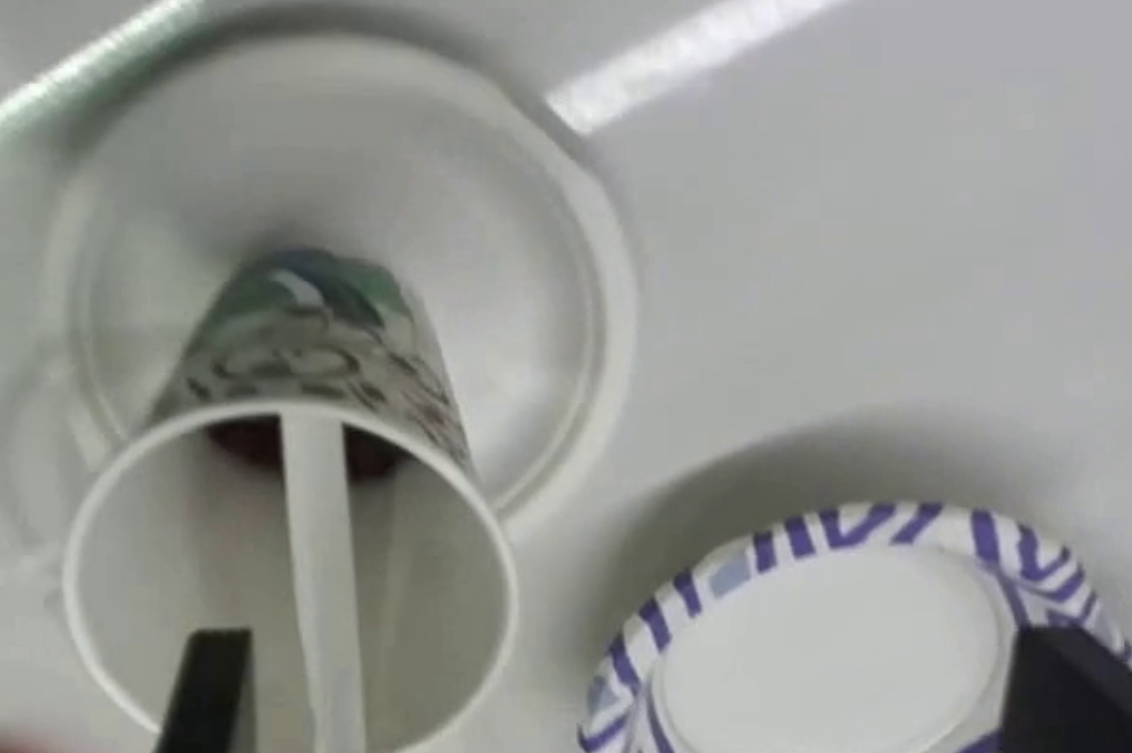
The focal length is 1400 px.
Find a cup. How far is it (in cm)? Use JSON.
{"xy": [206, 516], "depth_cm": 34.5}
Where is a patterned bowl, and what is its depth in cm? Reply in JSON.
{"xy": [798, 687], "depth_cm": 42.2}
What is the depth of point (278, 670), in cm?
31.8
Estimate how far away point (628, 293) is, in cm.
34.5
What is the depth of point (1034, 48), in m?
0.32
